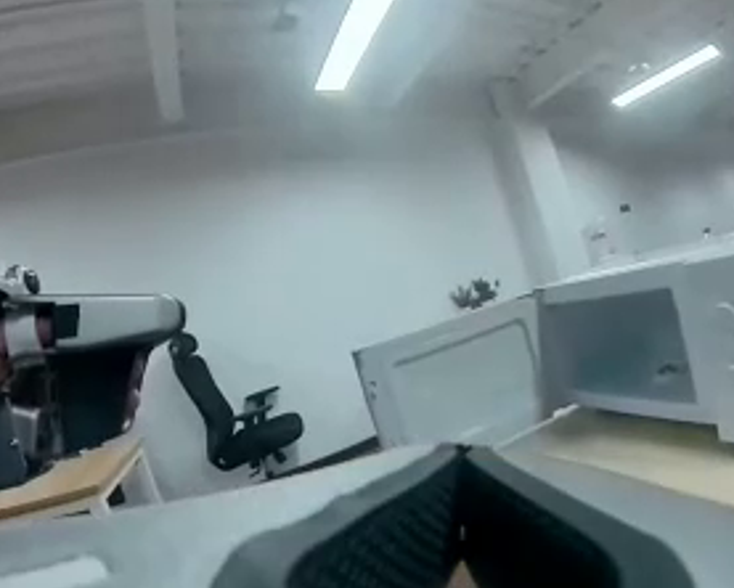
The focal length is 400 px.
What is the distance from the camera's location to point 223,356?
2822mm

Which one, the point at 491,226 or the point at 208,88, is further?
the point at 491,226

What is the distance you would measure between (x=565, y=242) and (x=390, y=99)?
7.035ft

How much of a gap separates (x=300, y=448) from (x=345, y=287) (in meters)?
1.233

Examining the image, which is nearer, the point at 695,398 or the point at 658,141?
the point at 695,398

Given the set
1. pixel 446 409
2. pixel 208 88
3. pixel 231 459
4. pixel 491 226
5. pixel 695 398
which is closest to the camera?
pixel 695 398

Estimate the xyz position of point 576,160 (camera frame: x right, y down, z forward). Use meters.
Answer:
(2.345, -1.528, 3.981)

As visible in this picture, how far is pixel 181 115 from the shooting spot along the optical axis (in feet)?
8.730

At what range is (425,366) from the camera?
652 millimetres

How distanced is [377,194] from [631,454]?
9.832 ft

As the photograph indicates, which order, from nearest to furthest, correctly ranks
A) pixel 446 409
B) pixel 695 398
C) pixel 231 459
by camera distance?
pixel 695 398 → pixel 446 409 → pixel 231 459

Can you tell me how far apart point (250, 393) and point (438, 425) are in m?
2.429

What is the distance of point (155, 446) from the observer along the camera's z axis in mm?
2604

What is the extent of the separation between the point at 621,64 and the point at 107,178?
4990 millimetres

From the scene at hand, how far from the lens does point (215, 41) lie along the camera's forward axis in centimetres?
237.5

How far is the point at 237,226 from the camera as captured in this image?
2.934 metres

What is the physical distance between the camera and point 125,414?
27.6cm

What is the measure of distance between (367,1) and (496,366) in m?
1.689

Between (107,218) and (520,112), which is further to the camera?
(520,112)

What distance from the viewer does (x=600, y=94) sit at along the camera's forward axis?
4.089 meters

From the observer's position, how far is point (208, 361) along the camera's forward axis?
109.63 inches

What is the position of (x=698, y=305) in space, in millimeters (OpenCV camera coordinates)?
(390, 22, 377)

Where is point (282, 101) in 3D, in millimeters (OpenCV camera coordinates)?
(-732, -1528, 3088)
